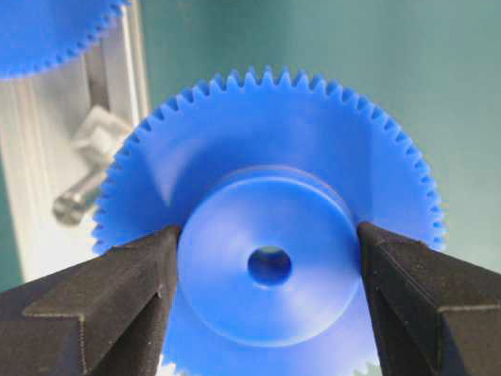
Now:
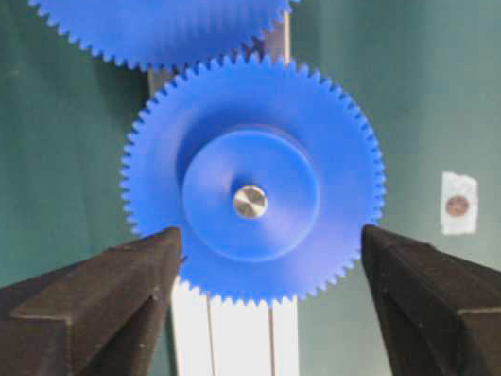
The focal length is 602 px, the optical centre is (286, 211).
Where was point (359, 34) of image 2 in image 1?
[216, 39]
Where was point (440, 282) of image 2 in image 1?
on the gripper
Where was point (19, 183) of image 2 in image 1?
out of view
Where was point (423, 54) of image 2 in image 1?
[282, 57]
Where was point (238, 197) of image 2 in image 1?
moved
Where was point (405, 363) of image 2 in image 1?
on the gripper
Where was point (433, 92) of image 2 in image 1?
hidden
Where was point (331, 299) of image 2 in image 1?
hidden
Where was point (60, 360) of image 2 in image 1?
on the gripper
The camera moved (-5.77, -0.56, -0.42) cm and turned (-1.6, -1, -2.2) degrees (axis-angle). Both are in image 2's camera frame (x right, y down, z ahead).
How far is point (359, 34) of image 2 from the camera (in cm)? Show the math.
Match in image 1: (216, 39)
Lens distortion: small
Corrected for the turn = (216, 39) rotated by (1.6, 1, 2.2) degrees = (233, 19)
Parallax in x = 233 - 359 = -126 px
Pixels from centre = 233 - 286 = -53 px
Depth = (focal length * move right - pixels from centre * move ahead) / parallax = (602 * (-5.77) - (-53) * (-0.42)) / (-126) = (-3473.54 - 22.26) / (-126) = -3495.8 / (-126) = 27.7 cm
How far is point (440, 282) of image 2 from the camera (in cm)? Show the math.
Match in image 1: it moves with the camera, so can't triangulate
Depth ~ 11.0 cm
